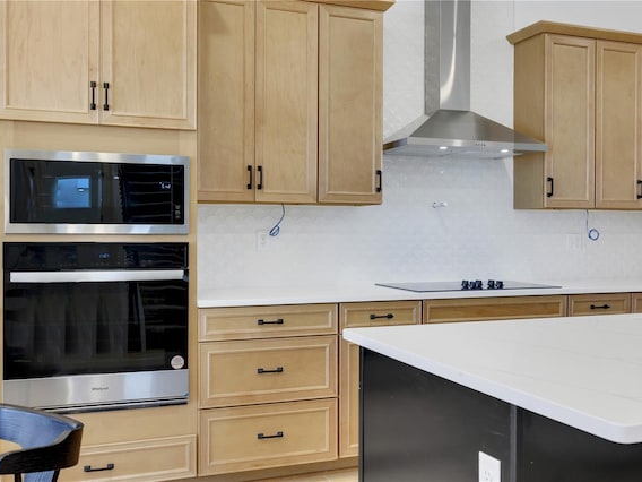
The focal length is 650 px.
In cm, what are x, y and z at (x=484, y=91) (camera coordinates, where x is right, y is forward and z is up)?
(109, 435, 100)

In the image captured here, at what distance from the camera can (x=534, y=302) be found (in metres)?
3.71

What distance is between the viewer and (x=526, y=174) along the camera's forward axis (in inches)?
169

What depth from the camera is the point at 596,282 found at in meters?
4.28

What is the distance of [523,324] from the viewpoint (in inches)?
82.7

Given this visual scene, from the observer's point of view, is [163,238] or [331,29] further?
[331,29]

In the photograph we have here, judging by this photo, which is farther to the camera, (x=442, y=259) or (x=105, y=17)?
(x=442, y=259)

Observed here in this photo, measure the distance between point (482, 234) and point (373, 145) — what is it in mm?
1137

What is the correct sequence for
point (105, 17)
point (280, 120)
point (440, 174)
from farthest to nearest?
point (440, 174), point (280, 120), point (105, 17)

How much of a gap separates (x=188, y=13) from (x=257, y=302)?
142 centimetres

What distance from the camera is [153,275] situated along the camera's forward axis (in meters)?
3.05

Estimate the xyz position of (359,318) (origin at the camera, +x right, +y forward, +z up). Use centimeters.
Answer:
(20, 338, -40)

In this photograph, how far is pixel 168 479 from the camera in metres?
3.08

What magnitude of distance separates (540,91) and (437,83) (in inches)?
26.9

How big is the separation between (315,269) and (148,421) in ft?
4.55

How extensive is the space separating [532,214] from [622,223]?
79 cm

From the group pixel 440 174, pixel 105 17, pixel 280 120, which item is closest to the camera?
pixel 105 17

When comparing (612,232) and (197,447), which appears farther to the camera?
(612,232)

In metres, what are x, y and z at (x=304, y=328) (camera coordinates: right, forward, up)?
(-0.08, 3.28, -0.44)

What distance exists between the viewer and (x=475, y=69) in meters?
4.33

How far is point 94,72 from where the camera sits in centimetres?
300

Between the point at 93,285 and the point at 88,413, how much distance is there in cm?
57

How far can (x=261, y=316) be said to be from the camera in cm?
321
